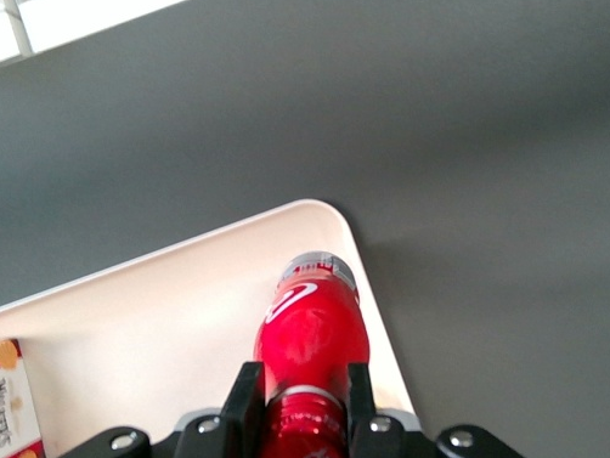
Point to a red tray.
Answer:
The camera can't see the red tray from here.
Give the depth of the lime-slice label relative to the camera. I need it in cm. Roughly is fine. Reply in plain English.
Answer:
I don't see a lime-slice label.
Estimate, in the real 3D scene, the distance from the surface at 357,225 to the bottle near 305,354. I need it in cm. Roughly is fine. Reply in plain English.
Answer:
Close to 23 centimeters.
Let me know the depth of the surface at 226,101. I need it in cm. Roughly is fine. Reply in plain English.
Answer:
Somewhere near 39 centimeters.
